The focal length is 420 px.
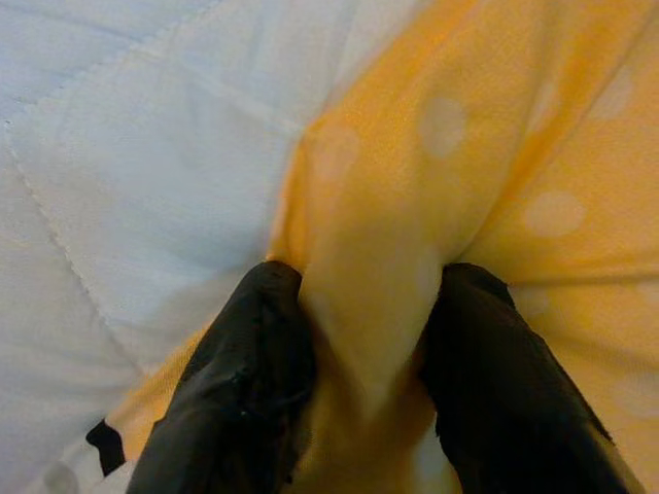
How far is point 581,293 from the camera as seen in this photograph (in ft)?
0.294

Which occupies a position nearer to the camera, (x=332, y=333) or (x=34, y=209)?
(x=332, y=333)

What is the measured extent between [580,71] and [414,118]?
0.118ft

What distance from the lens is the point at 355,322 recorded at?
72mm

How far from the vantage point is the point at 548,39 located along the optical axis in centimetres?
7.5

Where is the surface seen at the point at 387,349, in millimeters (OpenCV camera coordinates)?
(10, 18, 72)

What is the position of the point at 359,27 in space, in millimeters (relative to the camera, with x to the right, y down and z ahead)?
(6, -44, 84)

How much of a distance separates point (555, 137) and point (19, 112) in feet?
0.361

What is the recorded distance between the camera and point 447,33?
0.245 ft

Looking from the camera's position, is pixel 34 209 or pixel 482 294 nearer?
pixel 482 294

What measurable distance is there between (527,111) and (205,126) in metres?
0.065

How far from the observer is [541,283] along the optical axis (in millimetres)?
90

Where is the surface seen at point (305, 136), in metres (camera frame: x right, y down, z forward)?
(-0.005, -0.022, 0.085)

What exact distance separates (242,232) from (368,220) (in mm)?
34

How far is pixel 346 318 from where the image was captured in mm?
72

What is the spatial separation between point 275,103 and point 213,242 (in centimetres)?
3.4

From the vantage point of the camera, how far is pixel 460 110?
7.5 cm

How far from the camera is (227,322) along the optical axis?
69mm

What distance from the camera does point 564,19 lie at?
7.4 centimetres

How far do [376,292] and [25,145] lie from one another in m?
0.080
